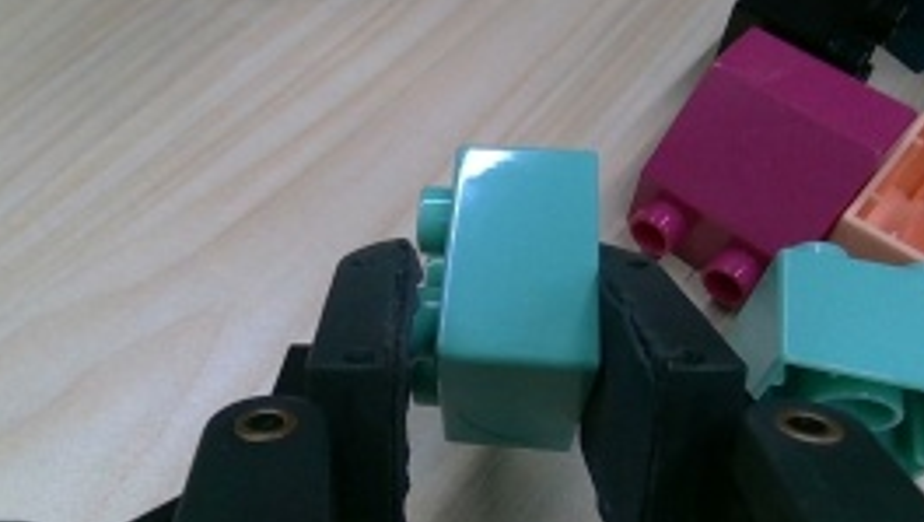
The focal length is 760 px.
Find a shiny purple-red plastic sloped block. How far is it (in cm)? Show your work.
Pixel: (782, 134)
Endpoints: (690, 266), (829, 68)
Size in the image = sqrt((829 - 690)^2 + (266 - 68)^2) = 242 px
Physical size ≈ 4.2 cm
Depth = focal length * physical size / size in the image = 760 * 4.2 / 242 = 13.2 cm
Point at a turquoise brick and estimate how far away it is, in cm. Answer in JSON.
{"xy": [509, 225], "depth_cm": 10.3}
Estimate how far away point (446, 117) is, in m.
0.172
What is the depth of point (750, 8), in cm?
14.1
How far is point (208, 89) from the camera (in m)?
0.179
